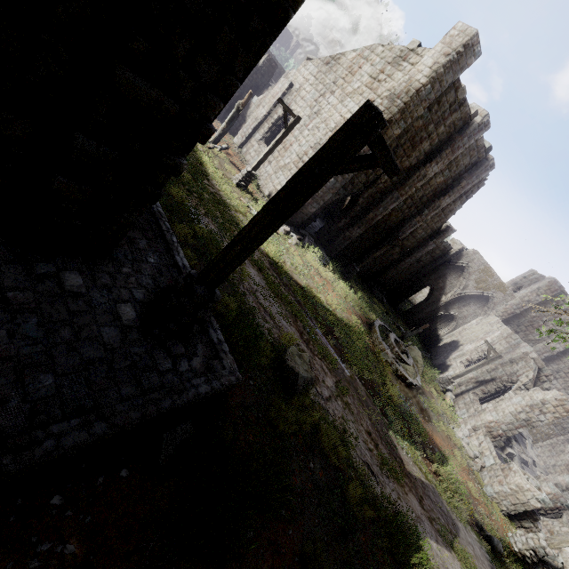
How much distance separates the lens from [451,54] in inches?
502

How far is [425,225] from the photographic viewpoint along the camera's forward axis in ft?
77.6

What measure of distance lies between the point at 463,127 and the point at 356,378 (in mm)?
15835

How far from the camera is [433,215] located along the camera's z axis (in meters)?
22.9

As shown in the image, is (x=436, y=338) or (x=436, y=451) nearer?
(x=436, y=451)

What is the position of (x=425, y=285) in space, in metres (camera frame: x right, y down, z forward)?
(15.09, 0.14, 30.47)

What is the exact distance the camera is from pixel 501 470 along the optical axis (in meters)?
14.1

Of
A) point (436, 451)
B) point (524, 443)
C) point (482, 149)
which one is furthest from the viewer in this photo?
point (524, 443)

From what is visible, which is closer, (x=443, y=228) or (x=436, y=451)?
(x=436, y=451)

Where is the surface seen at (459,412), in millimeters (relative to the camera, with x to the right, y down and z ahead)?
(12329, 9067, 20078)

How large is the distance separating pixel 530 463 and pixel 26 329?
111 feet

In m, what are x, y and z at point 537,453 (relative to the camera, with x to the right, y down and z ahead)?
(24.77, 16.59, 27.86)

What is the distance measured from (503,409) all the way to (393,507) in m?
14.0

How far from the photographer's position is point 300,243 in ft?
56.6

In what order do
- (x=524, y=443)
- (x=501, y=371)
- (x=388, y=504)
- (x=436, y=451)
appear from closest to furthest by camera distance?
(x=388, y=504), (x=436, y=451), (x=501, y=371), (x=524, y=443)

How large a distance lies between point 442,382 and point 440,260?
1335 centimetres

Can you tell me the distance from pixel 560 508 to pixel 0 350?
87.1 feet

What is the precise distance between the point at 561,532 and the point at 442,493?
39.8 ft

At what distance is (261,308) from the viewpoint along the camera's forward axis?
9430mm

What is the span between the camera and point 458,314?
30641 millimetres

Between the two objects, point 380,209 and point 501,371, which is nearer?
point 380,209

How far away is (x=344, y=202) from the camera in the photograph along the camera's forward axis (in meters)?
26.6

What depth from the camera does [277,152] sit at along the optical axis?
774 inches
